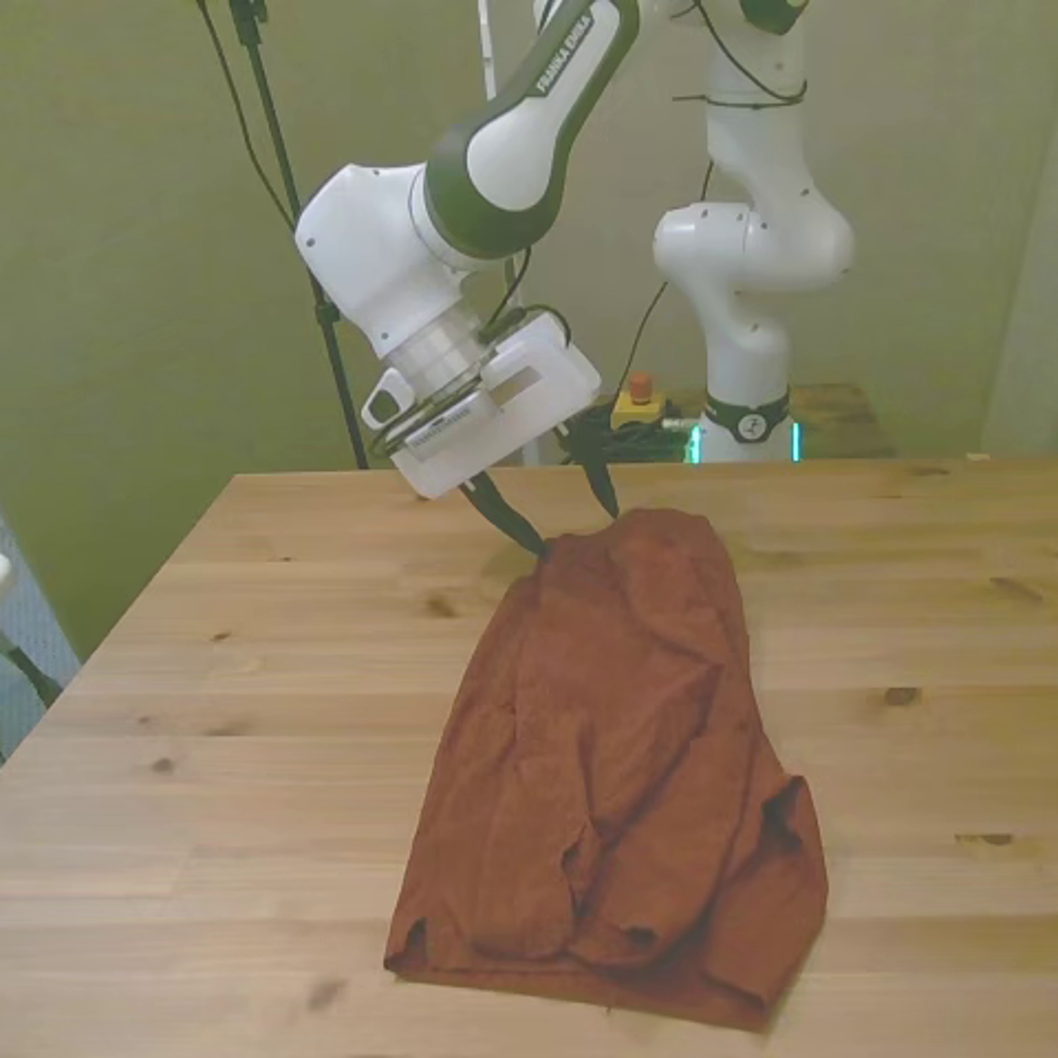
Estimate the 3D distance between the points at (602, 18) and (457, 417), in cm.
33.0
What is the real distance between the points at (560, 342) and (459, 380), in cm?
8.9
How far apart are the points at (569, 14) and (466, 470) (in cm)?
36.5
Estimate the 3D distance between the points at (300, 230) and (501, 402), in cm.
19.8
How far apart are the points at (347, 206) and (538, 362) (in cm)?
18.2
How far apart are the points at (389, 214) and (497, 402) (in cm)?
16.5
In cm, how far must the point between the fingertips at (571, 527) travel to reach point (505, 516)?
6.1
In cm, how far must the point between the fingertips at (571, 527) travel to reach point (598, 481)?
6.1
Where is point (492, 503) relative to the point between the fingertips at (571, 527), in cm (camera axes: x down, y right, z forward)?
-2.2, -7.1, -0.8
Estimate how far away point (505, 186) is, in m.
0.609
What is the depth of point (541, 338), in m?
0.685
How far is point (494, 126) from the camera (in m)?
0.611
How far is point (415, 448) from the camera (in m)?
0.764
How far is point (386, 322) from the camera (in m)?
0.679
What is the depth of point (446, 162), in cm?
60.6
